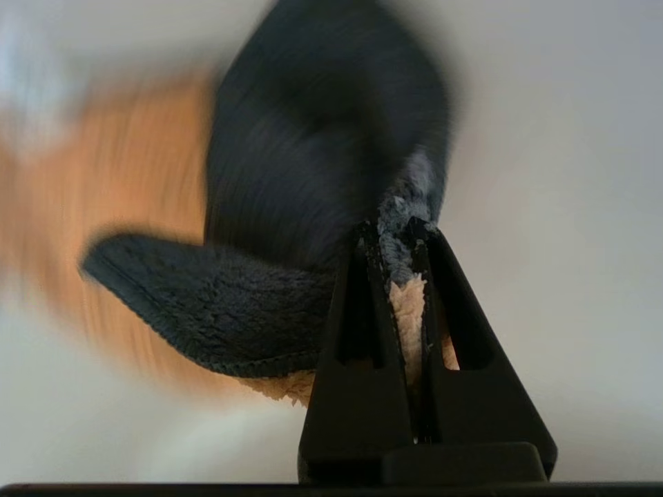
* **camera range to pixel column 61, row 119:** 0.177 m.
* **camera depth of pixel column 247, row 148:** 0.168 m.
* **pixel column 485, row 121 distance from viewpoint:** 0.174 m.
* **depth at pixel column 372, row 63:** 0.162 m.
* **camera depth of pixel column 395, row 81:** 0.164 m.
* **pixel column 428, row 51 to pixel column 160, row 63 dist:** 0.099 m.
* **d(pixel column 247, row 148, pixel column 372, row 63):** 0.055 m.
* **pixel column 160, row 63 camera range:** 0.171 m.
